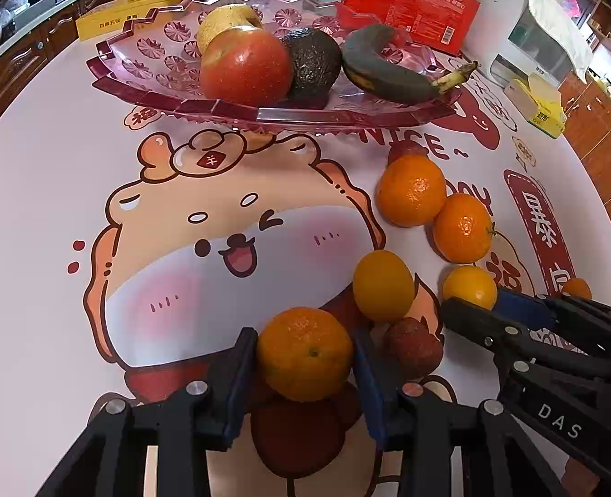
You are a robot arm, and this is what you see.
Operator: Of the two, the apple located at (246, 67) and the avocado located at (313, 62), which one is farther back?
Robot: The avocado is further away.
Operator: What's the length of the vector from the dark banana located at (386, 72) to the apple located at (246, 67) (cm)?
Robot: Around 9.3 cm.
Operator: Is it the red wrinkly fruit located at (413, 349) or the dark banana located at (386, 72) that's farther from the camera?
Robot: The dark banana is more distant.
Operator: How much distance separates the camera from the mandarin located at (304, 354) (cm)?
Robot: The mandarin located at (304, 354) sits about 9.2 cm away.
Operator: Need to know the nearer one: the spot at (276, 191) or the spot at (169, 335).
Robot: The spot at (169, 335) is closer.
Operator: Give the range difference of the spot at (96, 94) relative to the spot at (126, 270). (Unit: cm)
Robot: By about 6.2 cm.
